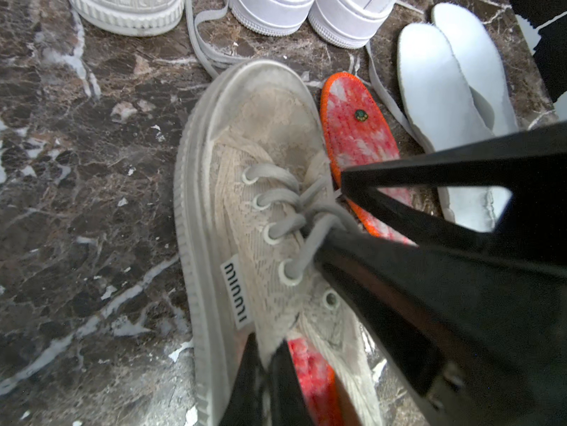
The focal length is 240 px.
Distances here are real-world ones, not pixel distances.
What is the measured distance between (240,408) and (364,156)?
197 millimetres

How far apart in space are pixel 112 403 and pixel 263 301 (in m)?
0.123

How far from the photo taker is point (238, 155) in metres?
0.112

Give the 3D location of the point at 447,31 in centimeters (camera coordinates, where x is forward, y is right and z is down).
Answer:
(30.3, 19.6, -20.5)

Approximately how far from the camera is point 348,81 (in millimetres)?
234

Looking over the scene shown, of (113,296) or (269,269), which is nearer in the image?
(269,269)

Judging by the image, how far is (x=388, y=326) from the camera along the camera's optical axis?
8.9cm

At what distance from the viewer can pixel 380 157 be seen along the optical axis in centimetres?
22.2

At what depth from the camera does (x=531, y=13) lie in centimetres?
46.2

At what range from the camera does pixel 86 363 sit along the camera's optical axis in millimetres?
124

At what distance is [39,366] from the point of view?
11.5 centimetres

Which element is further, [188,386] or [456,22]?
[456,22]

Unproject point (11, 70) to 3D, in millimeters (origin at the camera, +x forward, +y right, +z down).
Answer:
(126, -165, -81)

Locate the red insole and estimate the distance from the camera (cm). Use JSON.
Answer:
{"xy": [312, 377], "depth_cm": 8.8}

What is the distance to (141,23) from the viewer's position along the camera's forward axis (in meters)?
0.150

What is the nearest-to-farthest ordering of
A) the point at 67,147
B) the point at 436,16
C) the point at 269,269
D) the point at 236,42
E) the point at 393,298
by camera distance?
the point at 393,298, the point at 269,269, the point at 67,147, the point at 236,42, the point at 436,16

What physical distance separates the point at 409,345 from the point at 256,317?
0.052 meters

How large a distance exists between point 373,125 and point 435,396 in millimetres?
208
